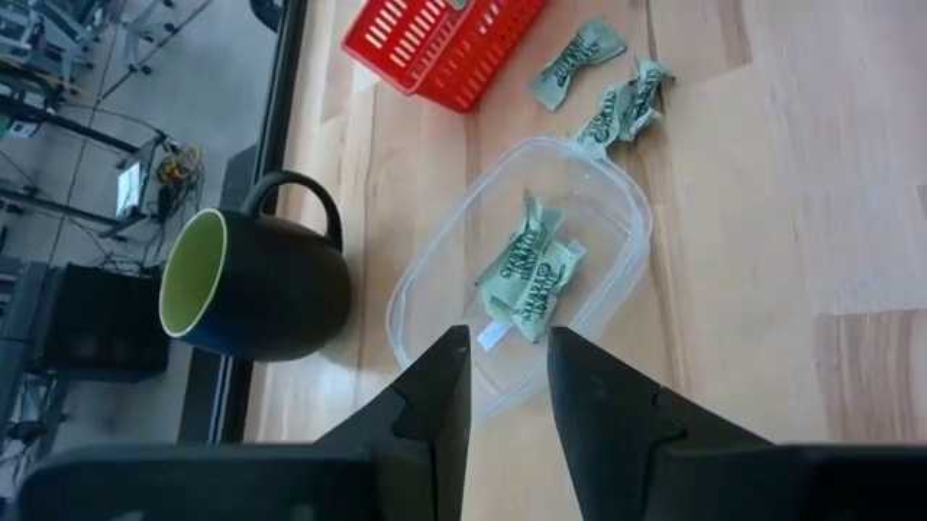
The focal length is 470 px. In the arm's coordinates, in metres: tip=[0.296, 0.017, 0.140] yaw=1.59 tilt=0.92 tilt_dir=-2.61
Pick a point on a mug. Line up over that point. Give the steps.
Mug: pixel (255, 282)
Going straight down, the gripper lands at: (656, 409)
Error right in the image ≈ -0.203 m
Error up in the image ≈ 0.080 m
Image right, in the arm's axes = (cos(yaw), sin(yaw)) = (cos(1.59), sin(1.59)) = (-0.019, 1.000)
Image up, in the arm's axes = (-sin(yaw), cos(yaw)) = (-1.000, -0.019)
Move = error right * image right + error up * image up = -0.203 * (-0.019, 1.000) + 0.080 * (-1.000, -0.019) = (-0.076, -0.205) m
Target = tip + move = (0.296, 0.017) + (-0.076, -0.205) = (0.220, -0.188) m
Length of the move = sqrt((-0.076)^2 + (-0.205)^2) = 0.219 m
Already lined up (within 0.02 m)? 0.219 >= 0.02, so no
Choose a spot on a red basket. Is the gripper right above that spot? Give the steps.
Red basket: pixel (400, 26)
Going straight down, the gripper lands at: (656, 409)
Error right in the image ≈ -0.134 m
Error up in the image ≈ 0.293 m
Image right, in the arm's axes = (cos(yaw), sin(yaw)) = (cos(1.59), sin(1.59)) = (-0.019, 1.000)
Image up, in the arm's axes = (-sin(yaw), cos(yaw)) = (-1.000, -0.019)
Move = error right * image right + error up * image up = -0.134 * (-0.019, 1.000) + 0.293 * (-1.000, -0.019) = (-0.290, -0.140) m
Target = tip + move = (0.296, 0.017) + (-0.290, -0.140) = (0.006, -0.123) m
Length of the move = sqrt((-0.290)^2 + (-0.140)^2) = 0.322 m
Lined up (within 0.02 m)? 0.322 >= 0.02, so no
